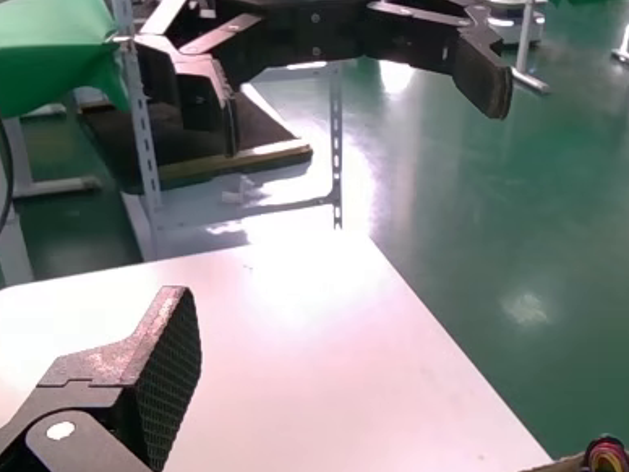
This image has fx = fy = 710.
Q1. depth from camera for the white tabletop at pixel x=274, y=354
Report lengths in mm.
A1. around 927 mm

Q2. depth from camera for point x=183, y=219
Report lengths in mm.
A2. around 1899 mm

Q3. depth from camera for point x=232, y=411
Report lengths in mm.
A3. around 842 mm

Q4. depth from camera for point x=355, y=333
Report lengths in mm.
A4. around 960 mm

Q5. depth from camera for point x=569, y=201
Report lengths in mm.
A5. around 2717 mm

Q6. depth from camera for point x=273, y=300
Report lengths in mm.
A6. around 1032 mm

